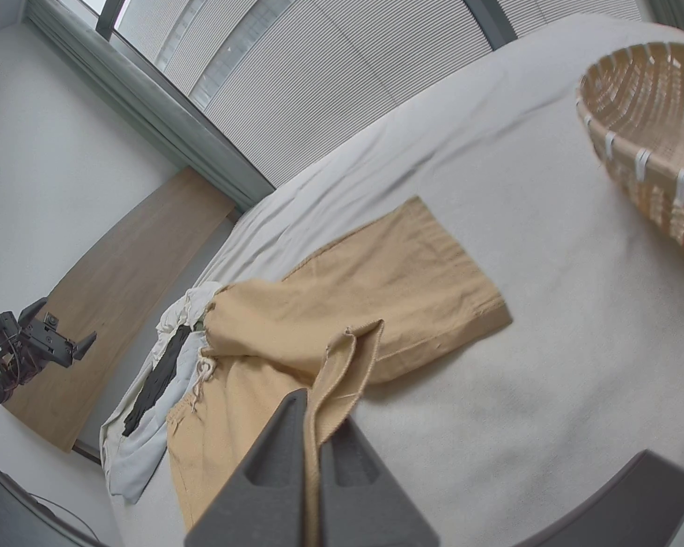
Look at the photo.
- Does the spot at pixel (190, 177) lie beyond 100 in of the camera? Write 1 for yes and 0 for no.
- 0
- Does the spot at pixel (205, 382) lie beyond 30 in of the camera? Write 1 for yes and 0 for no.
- 0
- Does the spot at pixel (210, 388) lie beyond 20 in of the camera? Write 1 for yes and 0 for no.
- 0
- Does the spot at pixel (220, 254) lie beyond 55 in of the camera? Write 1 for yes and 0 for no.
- 0
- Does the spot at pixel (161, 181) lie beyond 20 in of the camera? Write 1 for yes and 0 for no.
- 1
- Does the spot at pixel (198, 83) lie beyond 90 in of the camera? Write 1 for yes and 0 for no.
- 0
